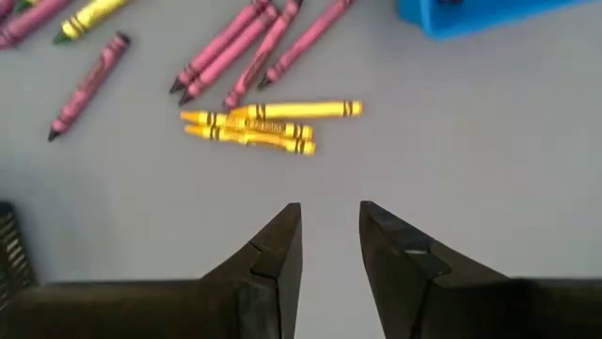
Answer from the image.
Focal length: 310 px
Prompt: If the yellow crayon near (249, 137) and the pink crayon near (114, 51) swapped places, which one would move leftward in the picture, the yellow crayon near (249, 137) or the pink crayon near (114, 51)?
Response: the yellow crayon

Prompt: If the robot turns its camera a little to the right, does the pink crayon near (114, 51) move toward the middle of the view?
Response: no

